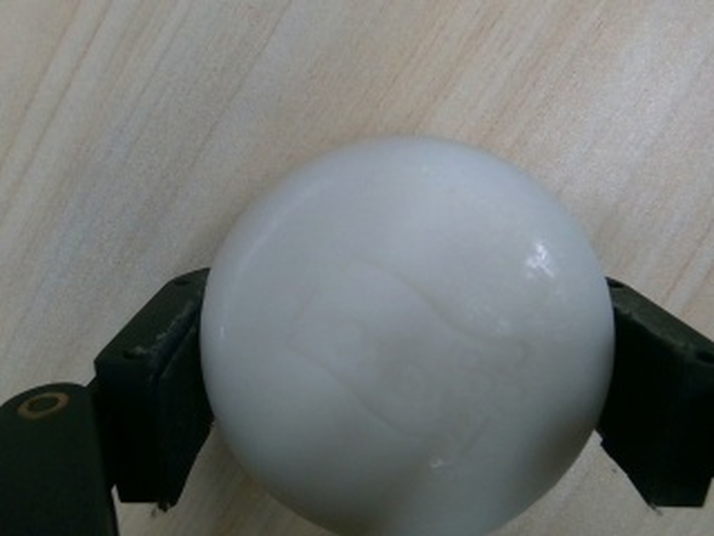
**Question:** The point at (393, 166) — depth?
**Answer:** 7.2 cm

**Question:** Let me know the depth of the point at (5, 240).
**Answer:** 10.3 cm

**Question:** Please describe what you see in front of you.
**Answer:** A smooth, round, whitish object, which looks like a bar of soap, sits between my two black gripper fingers. It has a faint raised or engraved design on its face and a few shiny highlights. Behind it is a pale surface with a diagonal wood grain.

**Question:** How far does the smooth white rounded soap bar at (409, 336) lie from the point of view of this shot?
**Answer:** 6.8 cm

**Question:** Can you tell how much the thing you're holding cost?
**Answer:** No, its price can't be told from the photo.

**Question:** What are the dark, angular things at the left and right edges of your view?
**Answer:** Your gripper's fingers

